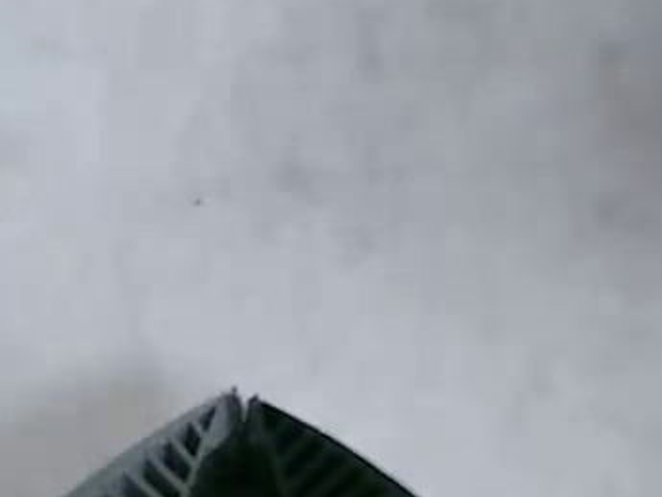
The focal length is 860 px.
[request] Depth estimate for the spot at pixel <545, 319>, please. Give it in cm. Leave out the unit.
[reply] 14.1
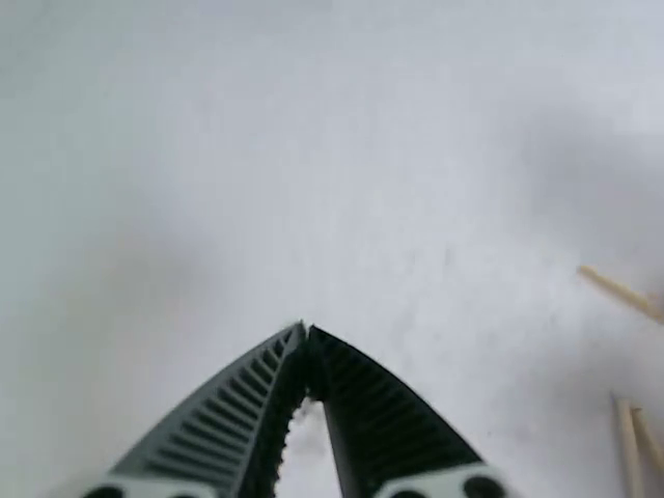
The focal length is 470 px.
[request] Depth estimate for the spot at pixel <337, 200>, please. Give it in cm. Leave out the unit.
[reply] 30.6
